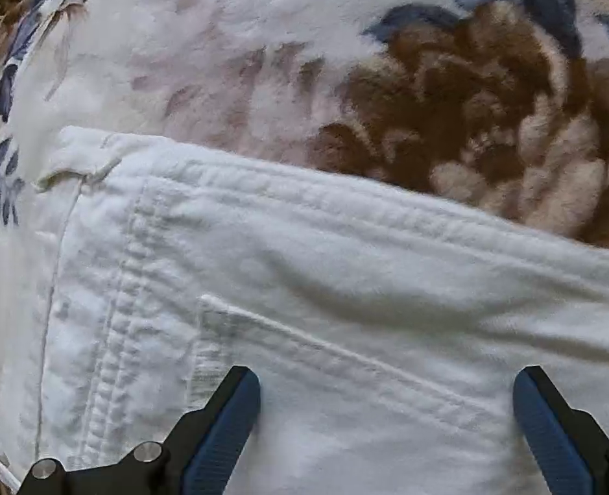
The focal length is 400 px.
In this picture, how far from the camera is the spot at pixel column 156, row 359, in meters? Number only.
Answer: 0.146
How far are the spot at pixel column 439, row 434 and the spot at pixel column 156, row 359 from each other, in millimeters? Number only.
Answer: 109
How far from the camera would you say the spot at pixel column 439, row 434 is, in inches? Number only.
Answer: 4.5
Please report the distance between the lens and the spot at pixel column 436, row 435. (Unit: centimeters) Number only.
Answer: 11.5
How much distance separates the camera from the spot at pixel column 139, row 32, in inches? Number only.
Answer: 6.8
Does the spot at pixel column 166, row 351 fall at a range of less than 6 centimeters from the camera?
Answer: No.
